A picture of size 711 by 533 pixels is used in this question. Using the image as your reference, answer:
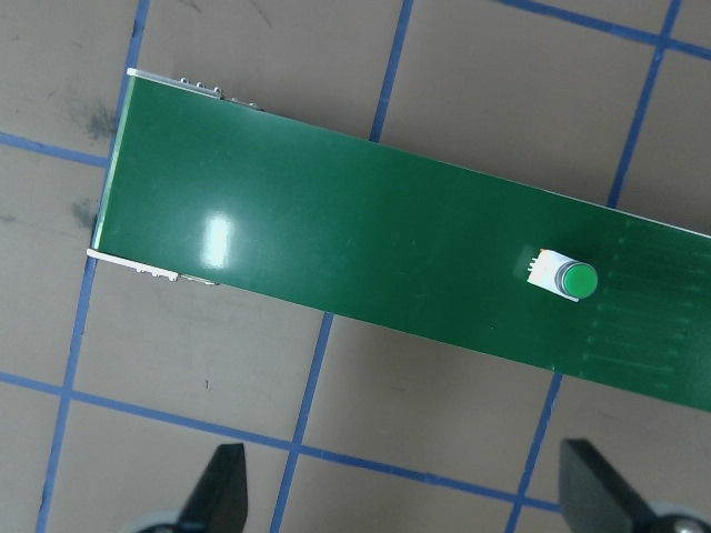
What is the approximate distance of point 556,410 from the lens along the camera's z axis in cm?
52.6

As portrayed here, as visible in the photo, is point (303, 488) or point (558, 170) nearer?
point (558, 170)

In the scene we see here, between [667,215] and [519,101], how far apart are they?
18.5 centimetres

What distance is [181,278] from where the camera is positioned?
0.513 metres

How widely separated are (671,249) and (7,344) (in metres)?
0.637

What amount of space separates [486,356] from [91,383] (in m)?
0.403

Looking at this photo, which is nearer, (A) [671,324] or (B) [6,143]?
(A) [671,324]

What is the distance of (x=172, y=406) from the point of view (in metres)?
0.527

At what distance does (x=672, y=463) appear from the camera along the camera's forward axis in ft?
1.744

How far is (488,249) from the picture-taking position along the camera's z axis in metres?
0.436

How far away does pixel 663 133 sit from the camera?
0.497 m

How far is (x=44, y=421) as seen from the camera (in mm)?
528

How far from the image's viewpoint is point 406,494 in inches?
21.11

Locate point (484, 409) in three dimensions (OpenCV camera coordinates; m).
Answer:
(0.126, 0.149, 0.526)

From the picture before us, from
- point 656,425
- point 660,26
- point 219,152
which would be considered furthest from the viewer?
point 656,425

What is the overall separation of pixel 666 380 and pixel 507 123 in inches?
10.74

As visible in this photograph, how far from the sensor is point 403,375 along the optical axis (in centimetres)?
52.2

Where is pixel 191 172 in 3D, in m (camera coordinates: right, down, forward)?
(-0.143, -0.076, 0.432)

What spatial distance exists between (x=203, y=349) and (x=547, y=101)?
417 millimetres

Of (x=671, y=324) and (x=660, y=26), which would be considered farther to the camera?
(x=660, y=26)

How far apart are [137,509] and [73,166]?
0.359 metres

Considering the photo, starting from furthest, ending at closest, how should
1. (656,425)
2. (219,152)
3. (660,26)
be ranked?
(656,425) → (660,26) → (219,152)

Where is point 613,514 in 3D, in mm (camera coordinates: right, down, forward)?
(56, 56, 113)
